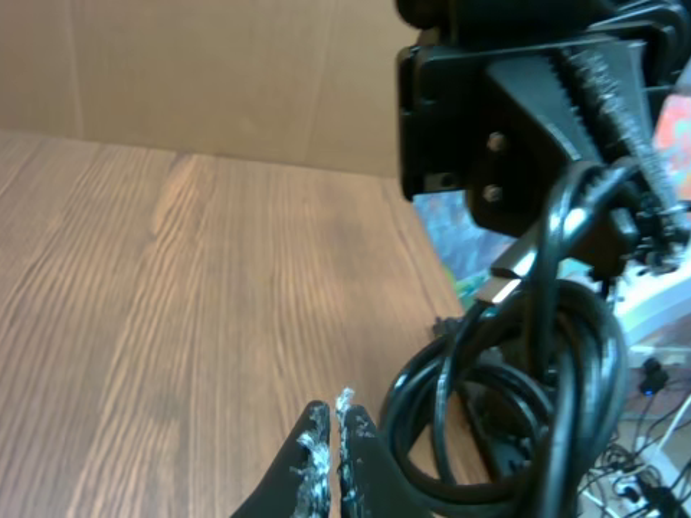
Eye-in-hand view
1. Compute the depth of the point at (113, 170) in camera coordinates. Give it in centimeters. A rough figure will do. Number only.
73
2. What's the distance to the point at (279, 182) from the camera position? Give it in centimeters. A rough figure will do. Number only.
82
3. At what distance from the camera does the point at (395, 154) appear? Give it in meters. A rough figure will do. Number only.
0.89
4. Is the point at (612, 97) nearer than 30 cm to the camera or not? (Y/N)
Y
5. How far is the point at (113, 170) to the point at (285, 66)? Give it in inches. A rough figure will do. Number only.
13
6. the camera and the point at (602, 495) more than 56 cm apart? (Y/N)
Y
